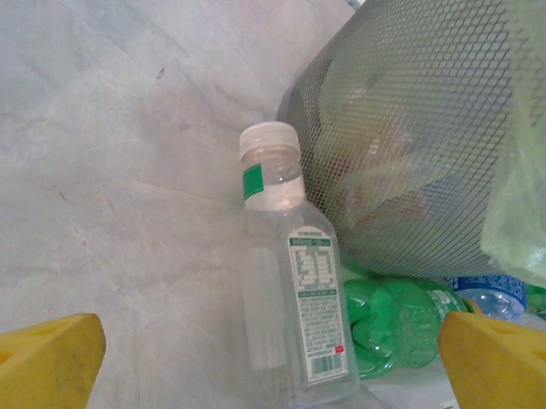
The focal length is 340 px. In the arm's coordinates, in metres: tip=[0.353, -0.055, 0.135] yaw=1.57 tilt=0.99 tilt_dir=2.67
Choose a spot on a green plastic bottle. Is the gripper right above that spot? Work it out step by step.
Green plastic bottle: pixel (397, 314)
Spot straight below the gripper: (149, 338)
Offset right in the picture: about 0.140 m
Offset up in the picture: about 0.013 m
Picture right, in the arm's axes = (cos(yaw), sin(yaw)) = (cos(1.57), sin(1.57)) = (0.001, 1.000)
Picture up, in the arm's axes = (-sin(yaw), cos(yaw)) = (-1.000, 0.001)
Move = offset right * picture right + offset up * picture up = 0.140 * (0.001, 1.000) + 0.013 * (-1.000, 0.001) = (-0.013, 0.140) m
New position = tip + move = (0.353, -0.055) + (-0.013, 0.140) = (0.340, 0.085) m
Length of the move = sqrt((-0.013)^2 + 0.140^2) = 0.141 m
Lined up (within 0.02 m)? 0.141 >= 0.02, so no
